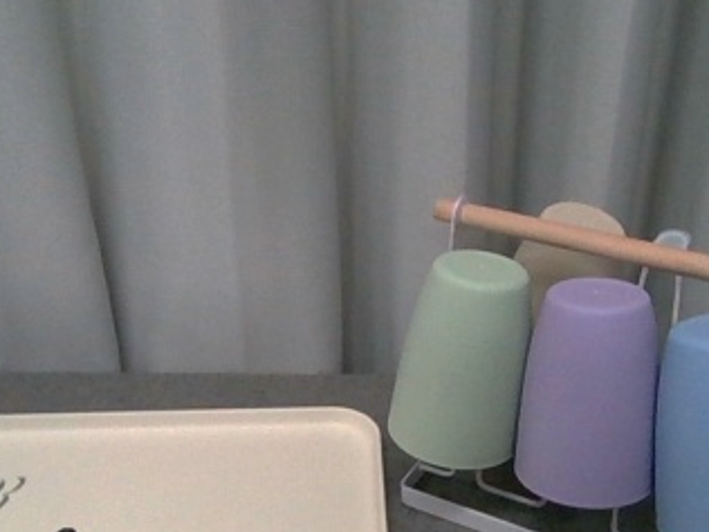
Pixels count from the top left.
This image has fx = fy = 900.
Q: I'd like the distance from the camera to pixel x=25, y=506.
A. 0.559 meters B. 0.128 meters C. 0.267 meters
A: A. 0.559 meters
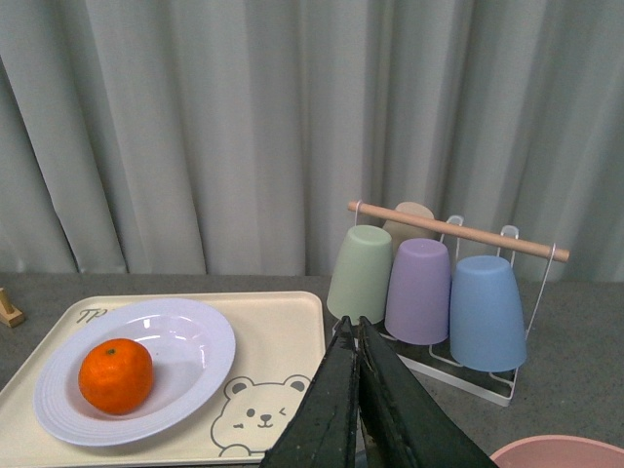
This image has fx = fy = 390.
Q: I'd like the distance from the camera to pixel x=66, y=97.
A. 1.042 meters B. 0.540 meters
A: B. 0.540 meters
